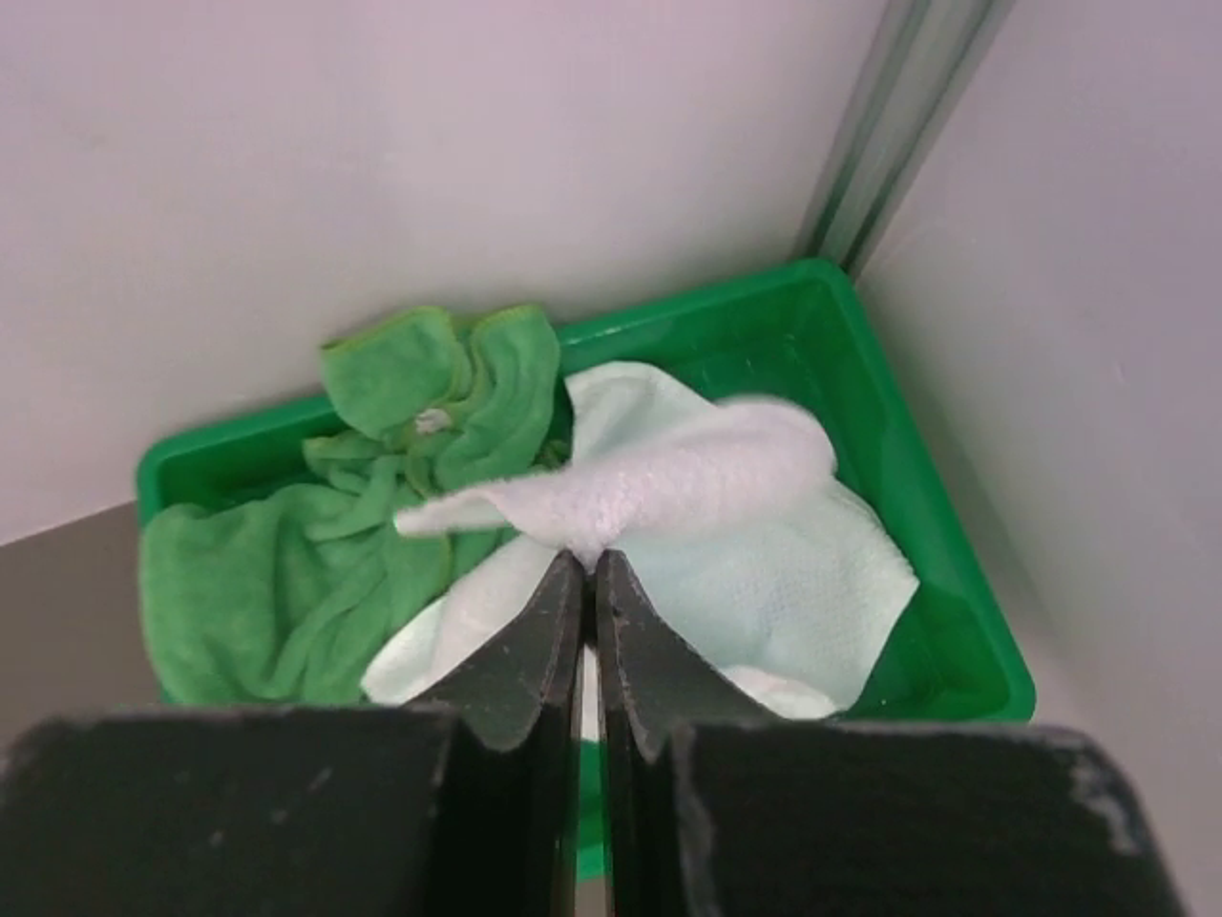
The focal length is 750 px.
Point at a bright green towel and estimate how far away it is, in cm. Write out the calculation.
Pixel: (273, 597)
Opposite edges: (170, 694), (544, 320)
Apparent size = √((544 - 170)² + (694 - 320)²) = 529 px
Physical size ≈ 23.5 cm
Depth = focal length · physical size / apparent size = 750 · 23.5 / 529 = 33.3 cm
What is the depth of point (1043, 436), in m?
0.320
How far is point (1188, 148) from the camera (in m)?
0.218
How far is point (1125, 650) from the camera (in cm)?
31.2
